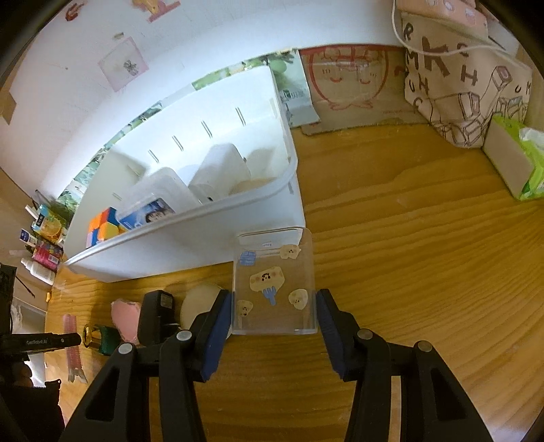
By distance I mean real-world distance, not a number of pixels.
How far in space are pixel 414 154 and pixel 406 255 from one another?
129 mm

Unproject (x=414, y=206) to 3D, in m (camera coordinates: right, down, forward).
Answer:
(0.129, -0.031, 0.162)

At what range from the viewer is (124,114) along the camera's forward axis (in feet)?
0.758

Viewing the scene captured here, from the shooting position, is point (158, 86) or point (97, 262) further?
point (158, 86)

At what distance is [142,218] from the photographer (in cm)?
13.7

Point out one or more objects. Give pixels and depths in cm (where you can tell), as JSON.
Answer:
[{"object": "white divided bin", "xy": [190, 231], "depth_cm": 12.7}, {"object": "cream round lid", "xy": [201, 304], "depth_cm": 16.0}, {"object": "tissue box", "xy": [513, 163]}]

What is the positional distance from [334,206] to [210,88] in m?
0.239

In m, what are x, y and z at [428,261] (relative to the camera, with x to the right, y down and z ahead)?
(0.125, 0.018, 0.138)

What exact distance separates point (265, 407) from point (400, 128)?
33.4cm

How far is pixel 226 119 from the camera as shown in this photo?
27.9cm

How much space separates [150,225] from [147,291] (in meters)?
0.129

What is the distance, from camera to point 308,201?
0.196 m

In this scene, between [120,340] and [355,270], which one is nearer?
[355,270]

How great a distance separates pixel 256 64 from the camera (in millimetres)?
209

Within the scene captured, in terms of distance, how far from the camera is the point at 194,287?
0.557 ft

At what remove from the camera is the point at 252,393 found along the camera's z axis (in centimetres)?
13.0

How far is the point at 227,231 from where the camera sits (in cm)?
13.2

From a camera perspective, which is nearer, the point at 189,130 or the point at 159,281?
the point at 159,281
